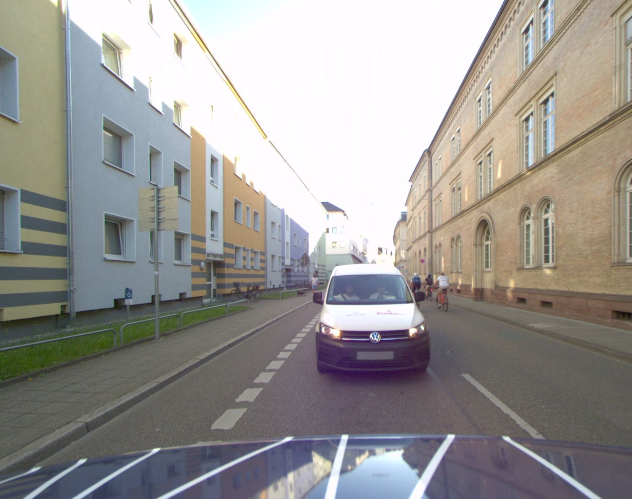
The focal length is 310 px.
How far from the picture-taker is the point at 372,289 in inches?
256

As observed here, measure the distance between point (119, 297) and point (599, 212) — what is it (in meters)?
14.6

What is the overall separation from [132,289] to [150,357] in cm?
497

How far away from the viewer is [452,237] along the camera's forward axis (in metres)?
23.8

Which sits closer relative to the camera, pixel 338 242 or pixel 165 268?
pixel 165 268

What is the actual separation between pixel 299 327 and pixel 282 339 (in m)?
1.94

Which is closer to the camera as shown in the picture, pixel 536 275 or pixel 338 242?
pixel 536 275

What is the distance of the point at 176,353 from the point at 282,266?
21.9 meters

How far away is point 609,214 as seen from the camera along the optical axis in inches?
325

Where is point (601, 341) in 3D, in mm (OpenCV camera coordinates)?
(7029, 2245, 6882)

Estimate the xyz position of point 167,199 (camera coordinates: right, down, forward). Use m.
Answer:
(-3.25, -1.07, 7.50)

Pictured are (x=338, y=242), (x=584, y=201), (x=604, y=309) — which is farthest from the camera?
(x=338, y=242)

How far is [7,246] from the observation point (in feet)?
23.9

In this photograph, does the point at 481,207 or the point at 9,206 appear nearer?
the point at 9,206

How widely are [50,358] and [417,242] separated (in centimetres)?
3566

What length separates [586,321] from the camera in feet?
28.7

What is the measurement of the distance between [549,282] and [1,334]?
617 inches

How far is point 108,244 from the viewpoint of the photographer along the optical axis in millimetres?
10843

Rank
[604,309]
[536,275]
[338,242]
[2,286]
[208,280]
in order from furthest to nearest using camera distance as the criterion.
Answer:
[338,242] > [208,280] > [536,275] > [604,309] > [2,286]

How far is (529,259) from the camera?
507 inches

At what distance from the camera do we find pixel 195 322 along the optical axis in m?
10.1

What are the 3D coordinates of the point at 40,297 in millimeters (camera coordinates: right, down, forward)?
(-6234, 1146, 7761)

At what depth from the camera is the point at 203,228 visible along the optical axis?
50.2 ft
